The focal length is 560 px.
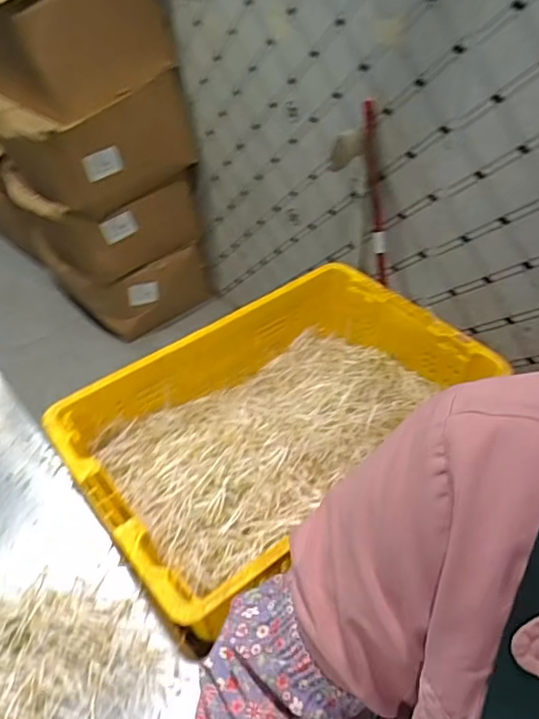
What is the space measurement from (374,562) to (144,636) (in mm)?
490

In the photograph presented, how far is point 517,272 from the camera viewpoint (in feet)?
4.326

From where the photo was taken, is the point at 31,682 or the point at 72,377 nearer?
the point at 31,682

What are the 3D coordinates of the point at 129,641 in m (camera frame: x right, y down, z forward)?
(-0.161, 0.325, 0.649)

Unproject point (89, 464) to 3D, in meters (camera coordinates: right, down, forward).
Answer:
(-0.237, 0.139, 0.746)

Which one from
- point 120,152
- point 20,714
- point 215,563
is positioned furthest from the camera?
point 120,152

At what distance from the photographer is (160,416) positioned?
936 mm

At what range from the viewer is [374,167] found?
1435 mm

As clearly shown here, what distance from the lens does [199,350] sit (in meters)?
0.966

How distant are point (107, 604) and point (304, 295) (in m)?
0.606

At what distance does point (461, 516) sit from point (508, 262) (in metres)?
1.233

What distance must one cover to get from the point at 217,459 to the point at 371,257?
0.910 meters

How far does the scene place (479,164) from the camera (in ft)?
4.093

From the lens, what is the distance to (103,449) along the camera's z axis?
0.869 metres

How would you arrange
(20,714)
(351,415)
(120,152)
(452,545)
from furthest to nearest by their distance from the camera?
(120,152)
(351,415)
(20,714)
(452,545)

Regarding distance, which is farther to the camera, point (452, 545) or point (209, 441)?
point (209, 441)

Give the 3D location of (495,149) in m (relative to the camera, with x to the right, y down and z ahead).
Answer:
(0.480, -0.447, 1.200)

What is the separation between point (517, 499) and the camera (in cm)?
21.8

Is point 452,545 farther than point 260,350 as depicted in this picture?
No

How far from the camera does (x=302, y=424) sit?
880mm

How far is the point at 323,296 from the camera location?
1058 mm

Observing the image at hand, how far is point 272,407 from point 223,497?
17.7cm

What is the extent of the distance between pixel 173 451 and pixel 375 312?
1.383ft
